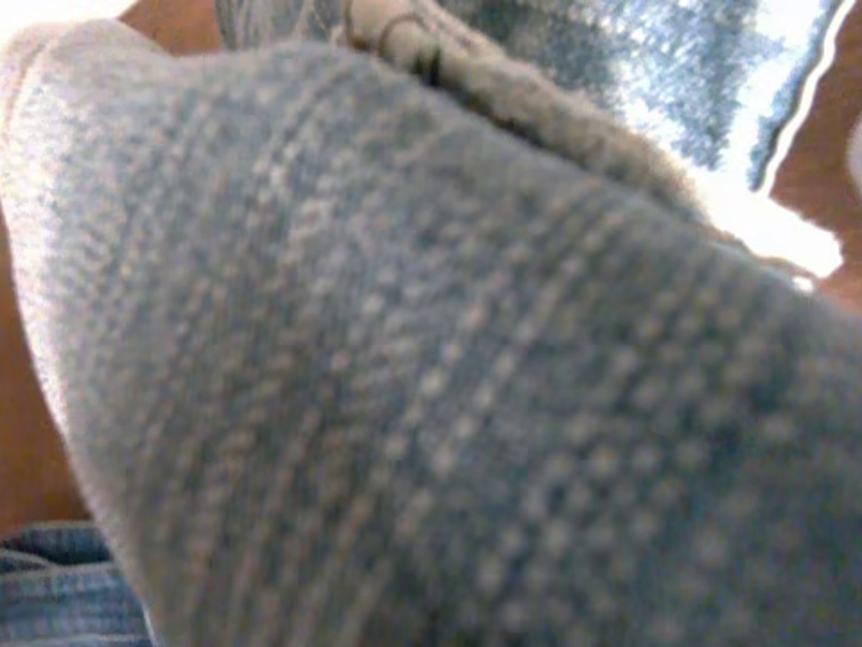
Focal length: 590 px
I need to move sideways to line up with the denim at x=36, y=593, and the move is 22 centimetres to the left.
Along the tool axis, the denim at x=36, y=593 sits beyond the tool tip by 16 centimetres.
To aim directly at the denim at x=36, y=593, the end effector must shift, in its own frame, down.
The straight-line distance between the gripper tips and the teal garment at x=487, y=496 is 5 centimetres.
